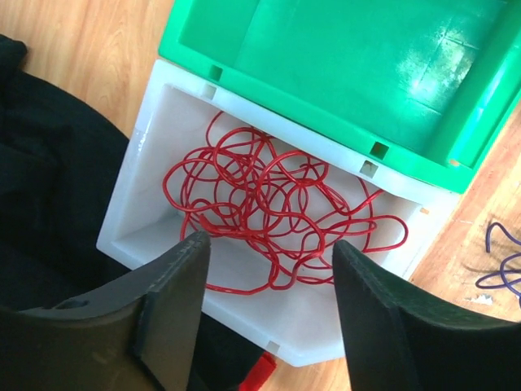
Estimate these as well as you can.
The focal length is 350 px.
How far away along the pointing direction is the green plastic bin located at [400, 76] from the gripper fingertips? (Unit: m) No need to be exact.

0.12 m from the fingertips.

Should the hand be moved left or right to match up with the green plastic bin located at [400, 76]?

right

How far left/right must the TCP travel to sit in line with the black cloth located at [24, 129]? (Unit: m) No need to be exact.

Estimate: 0.20 m left.

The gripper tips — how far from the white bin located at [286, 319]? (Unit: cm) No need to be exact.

Close to 8 cm.

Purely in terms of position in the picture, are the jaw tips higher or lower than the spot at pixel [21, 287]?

The jaw tips are higher in the picture.

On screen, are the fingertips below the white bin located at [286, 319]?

No.

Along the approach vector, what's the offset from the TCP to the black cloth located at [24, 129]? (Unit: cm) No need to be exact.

The black cloth located at [24, 129]: 14 cm.

